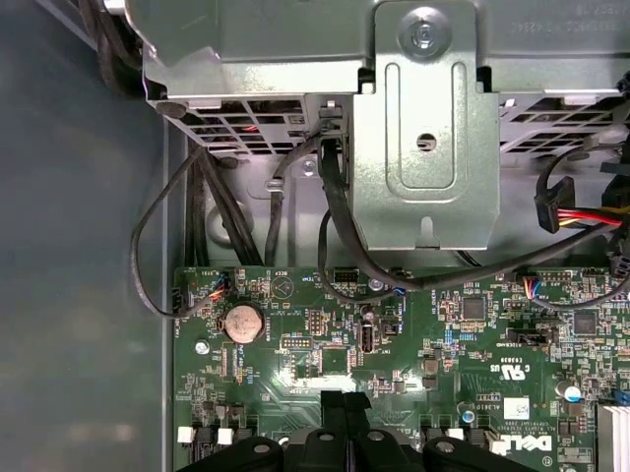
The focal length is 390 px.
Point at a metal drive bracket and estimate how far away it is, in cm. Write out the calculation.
Position in the image: (425, 125)
Edge pixels: (352, 124), (497, 124)
Size in pixels = 497 − 352 = 145 px
Actual size ≈ 4.8 cm
Distance = focal length × actual size ÷ size in pixels = 390 × 4.8 ÷ 145 = 12.9 cm
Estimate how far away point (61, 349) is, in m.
0.13
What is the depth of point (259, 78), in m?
0.13
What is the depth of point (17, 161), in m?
0.11
